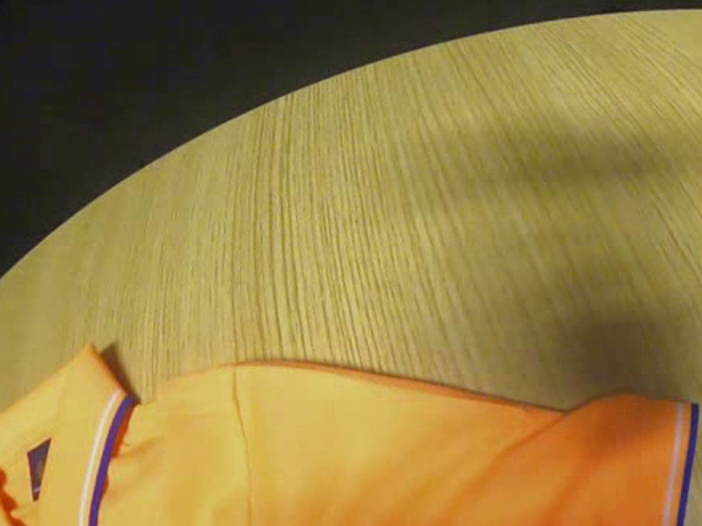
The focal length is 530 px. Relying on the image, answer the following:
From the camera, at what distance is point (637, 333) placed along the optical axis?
144 millimetres

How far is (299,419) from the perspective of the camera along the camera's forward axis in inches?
6.81

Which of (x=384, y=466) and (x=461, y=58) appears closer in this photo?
(x=384, y=466)

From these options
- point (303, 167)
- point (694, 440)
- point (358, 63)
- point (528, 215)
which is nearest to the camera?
point (694, 440)

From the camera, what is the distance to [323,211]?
0.746ft

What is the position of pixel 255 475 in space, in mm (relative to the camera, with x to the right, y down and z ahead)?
(-39, 79, 168)

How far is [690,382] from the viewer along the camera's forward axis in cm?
12.8

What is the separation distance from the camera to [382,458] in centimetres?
15.3

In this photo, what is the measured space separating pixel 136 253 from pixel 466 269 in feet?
0.61

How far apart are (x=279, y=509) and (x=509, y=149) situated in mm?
182

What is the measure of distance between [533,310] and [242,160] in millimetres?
190

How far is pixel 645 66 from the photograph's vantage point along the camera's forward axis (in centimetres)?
22.8

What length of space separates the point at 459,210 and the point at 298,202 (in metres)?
0.08

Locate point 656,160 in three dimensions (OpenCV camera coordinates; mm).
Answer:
(118, -55, 185)

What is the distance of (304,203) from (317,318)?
6.8 centimetres

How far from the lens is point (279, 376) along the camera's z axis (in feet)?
0.61

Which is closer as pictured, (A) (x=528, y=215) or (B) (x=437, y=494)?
(B) (x=437, y=494)

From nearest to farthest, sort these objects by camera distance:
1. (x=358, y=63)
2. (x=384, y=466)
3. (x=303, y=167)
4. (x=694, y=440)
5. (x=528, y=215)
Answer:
(x=694, y=440) < (x=384, y=466) < (x=528, y=215) < (x=303, y=167) < (x=358, y=63)

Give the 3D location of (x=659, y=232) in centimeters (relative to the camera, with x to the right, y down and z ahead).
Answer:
(10.8, -1.8, 16.4)

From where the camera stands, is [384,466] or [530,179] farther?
[530,179]

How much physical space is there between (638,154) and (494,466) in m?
0.15

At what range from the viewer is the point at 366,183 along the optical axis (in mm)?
229

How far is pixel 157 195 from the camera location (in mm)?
298
